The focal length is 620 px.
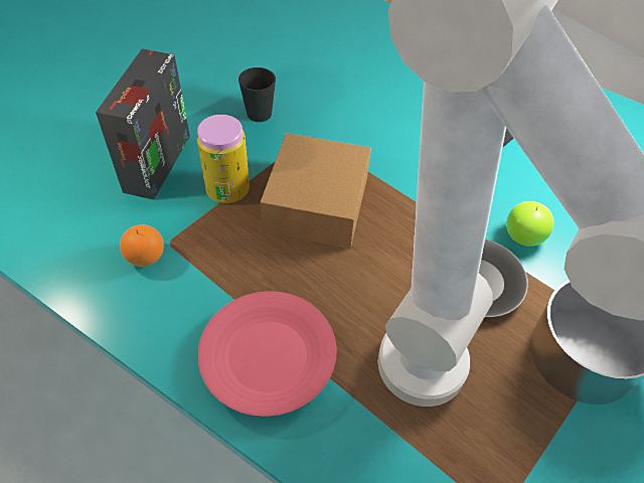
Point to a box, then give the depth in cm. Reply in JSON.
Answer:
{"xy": [315, 190], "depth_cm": 105.9}

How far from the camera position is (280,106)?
1.312 m

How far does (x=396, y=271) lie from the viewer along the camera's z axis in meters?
1.062

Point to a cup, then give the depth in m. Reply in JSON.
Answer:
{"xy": [258, 99], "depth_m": 1.221}

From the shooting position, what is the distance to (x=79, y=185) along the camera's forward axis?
1.159 metres

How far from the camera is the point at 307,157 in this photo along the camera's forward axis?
3.630 feet

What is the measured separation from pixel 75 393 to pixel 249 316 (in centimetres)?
116.2

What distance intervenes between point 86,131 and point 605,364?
104.5cm

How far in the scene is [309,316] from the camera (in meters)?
0.983

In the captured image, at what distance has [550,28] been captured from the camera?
1.569 ft

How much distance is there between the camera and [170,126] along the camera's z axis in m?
1.143

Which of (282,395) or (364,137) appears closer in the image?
(282,395)

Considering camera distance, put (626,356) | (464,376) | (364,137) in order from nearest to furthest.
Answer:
(464,376)
(626,356)
(364,137)

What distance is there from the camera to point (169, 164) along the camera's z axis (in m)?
1.177

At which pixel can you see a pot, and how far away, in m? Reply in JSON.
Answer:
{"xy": [606, 350], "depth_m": 0.976}

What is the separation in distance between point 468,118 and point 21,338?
6.169 feet

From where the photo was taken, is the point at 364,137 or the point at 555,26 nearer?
the point at 555,26

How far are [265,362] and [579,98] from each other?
61.7cm

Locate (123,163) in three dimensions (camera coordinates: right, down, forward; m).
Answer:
(-0.347, -0.136, 1.081)

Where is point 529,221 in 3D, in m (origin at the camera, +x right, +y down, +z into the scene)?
(0.353, -0.033, 1.050)
